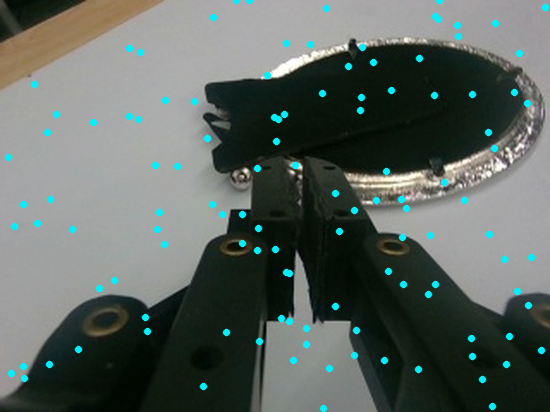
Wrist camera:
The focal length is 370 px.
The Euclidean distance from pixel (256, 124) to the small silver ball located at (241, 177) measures 3.4 cm.
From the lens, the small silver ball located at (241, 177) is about 19.4 cm away.
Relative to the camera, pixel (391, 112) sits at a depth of 20.9 cm.
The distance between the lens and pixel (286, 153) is 19.5 cm.
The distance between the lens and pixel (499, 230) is 17.5 cm.
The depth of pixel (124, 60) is 26.5 cm.
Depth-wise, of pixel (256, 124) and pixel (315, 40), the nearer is pixel (256, 124).
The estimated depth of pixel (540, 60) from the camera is 24.3 cm.
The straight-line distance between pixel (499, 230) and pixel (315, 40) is 17.6 cm.
